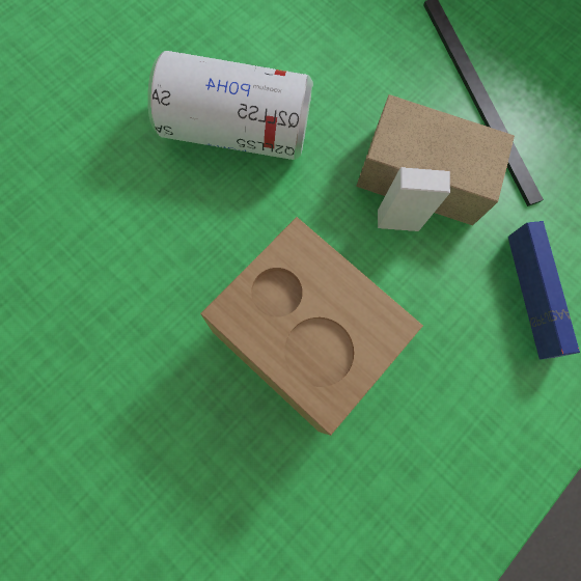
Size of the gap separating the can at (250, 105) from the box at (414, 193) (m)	0.076 m
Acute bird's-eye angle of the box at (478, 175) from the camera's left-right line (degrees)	19°
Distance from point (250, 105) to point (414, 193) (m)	0.139 m
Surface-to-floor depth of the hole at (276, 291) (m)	0.008 m
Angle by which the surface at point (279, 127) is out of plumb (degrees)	40°
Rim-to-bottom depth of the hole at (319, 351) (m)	0.004 m
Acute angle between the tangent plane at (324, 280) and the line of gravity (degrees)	90°
